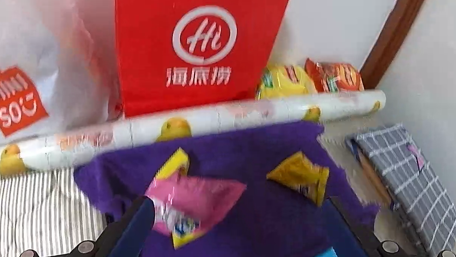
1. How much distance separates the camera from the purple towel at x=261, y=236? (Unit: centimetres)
27.5 centimetres.
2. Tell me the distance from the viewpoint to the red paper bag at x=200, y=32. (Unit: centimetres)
27.0 centimetres.
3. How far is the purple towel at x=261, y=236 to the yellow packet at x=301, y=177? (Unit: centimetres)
9.6 centimetres.
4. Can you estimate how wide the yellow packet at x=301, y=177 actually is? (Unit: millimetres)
48 millimetres.
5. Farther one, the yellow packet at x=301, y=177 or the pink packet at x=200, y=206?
The yellow packet.
